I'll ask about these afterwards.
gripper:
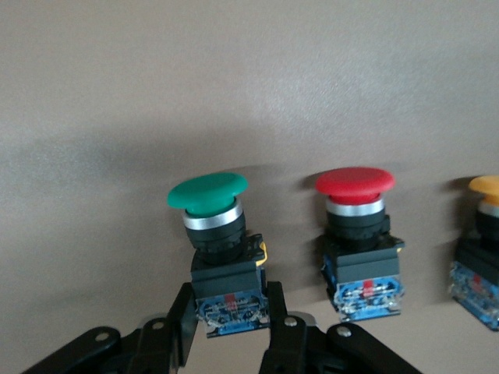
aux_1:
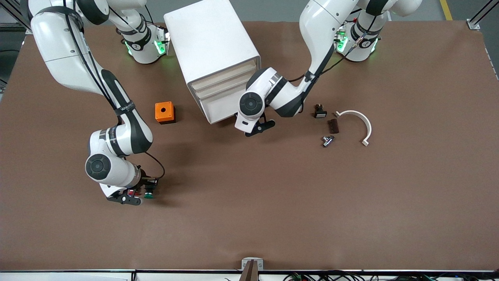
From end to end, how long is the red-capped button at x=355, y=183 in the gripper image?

That's around 3.8 cm.

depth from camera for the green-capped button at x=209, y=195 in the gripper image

Somewhere near 14.2 cm.

